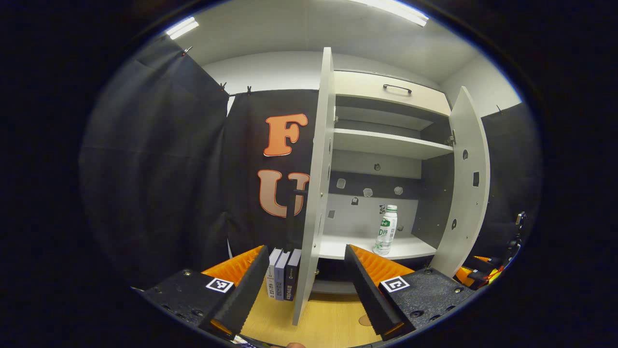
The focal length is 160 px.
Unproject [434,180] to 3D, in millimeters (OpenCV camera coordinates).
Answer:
(557, 21, 519)

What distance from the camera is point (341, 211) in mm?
706

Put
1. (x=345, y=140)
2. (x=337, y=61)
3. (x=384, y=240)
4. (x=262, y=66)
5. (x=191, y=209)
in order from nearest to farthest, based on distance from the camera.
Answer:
(x=384, y=240) < (x=345, y=140) < (x=191, y=209) < (x=262, y=66) < (x=337, y=61)

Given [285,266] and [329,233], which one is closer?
[285,266]

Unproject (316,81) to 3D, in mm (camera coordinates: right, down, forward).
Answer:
(59, -849, 1008)

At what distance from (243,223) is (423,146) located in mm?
1069

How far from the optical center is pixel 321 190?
9.09 inches

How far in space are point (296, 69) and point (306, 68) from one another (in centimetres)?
8.3

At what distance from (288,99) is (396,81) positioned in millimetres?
765

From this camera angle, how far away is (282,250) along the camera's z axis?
600 millimetres

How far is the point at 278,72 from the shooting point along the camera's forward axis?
103.2cm

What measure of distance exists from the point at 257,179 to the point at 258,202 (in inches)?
6.37

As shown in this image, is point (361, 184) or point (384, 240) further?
point (361, 184)

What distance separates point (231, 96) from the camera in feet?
3.418

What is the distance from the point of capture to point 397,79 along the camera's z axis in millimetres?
435

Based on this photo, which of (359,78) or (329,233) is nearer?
(359,78)

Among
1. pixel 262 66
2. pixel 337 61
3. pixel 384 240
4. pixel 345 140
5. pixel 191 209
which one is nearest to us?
pixel 384 240

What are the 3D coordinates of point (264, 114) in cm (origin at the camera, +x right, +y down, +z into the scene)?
(-30.6, -49.3, 97.5)

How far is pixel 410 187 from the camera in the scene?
0.659 meters

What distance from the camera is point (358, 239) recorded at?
602mm

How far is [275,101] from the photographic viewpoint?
0.988 metres

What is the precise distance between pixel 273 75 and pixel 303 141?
0.796m

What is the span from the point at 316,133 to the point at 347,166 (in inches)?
20.85
